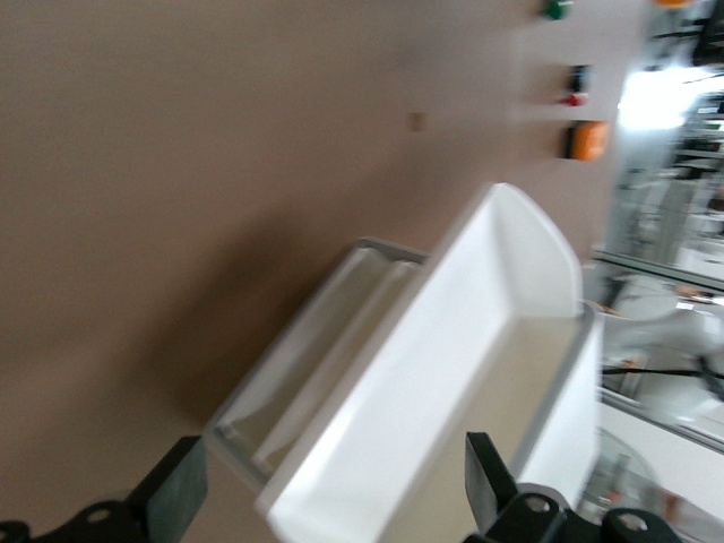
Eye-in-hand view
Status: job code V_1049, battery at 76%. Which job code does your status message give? The job code is V_1049.
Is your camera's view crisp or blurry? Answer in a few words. Somewhat blurry and soft
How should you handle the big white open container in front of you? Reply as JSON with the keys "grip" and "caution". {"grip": "pinch one of its thin walls gently between the fingers", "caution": "move slowly so it does not tip or knock the grey-edged part beside it"}
Determine if the end effector, advanced 47 cm along its pointing direction, would still be short of the drawer near (475, 339). Reply YES or NO. NO.
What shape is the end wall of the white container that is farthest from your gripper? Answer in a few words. Rounded along one edge
